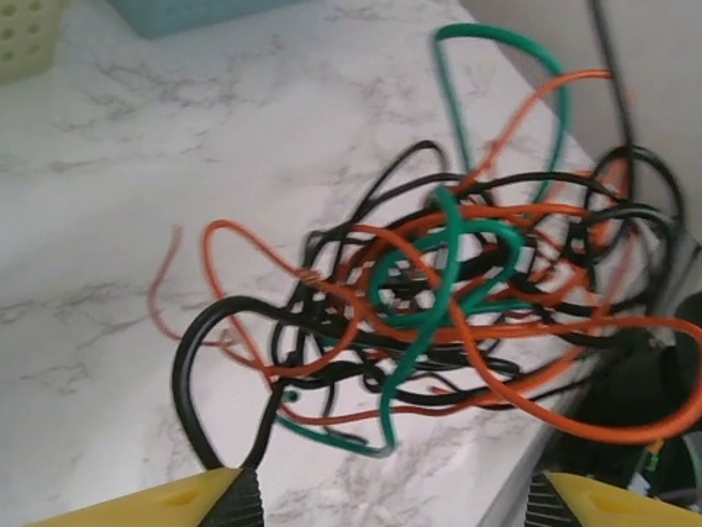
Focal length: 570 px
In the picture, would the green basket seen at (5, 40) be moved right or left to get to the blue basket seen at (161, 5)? right
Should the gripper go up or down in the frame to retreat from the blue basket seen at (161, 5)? down
